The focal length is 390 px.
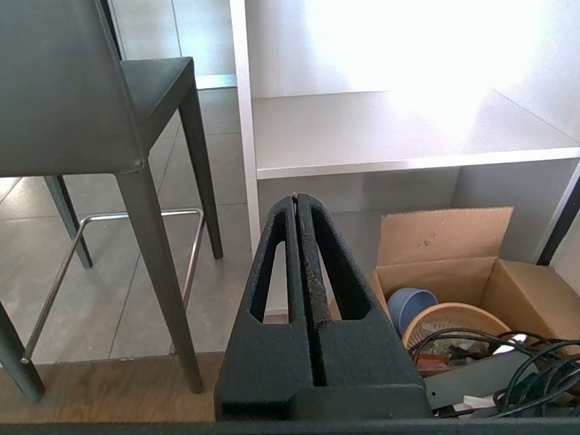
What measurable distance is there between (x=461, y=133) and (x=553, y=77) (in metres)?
0.18

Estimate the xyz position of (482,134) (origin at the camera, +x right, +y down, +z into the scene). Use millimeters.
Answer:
(320, -139, 662)

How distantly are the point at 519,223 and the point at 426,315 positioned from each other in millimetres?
305

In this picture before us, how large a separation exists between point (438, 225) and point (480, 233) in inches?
3.21

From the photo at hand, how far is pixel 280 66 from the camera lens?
2.655 feet

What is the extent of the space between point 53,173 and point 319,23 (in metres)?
0.57

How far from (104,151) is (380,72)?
608mm

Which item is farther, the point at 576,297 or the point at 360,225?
the point at 360,225

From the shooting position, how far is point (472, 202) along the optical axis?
96.5cm

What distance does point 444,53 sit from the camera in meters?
0.82

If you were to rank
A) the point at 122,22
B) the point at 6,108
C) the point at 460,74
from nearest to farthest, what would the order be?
the point at 6,108 → the point at 460,74 → the point at 122,22

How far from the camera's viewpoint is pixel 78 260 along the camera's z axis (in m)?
1.09

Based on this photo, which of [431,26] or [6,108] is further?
[431,26]

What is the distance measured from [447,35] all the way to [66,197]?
3.108 feet

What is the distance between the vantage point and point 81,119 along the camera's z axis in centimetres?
43.6

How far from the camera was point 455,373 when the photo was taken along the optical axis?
0.57 m

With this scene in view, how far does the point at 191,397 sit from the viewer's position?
30.03 inches

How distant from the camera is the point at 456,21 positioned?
780 millimetres

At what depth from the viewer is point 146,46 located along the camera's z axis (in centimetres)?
205.5

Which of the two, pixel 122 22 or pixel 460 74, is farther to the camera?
pixel 122 22

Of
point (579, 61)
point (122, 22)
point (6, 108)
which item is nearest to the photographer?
point (6, 108)

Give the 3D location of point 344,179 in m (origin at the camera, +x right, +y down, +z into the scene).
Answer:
(0.133, -0.094, 0.975)

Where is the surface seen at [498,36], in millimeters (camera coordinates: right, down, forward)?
(416, -363, 794)
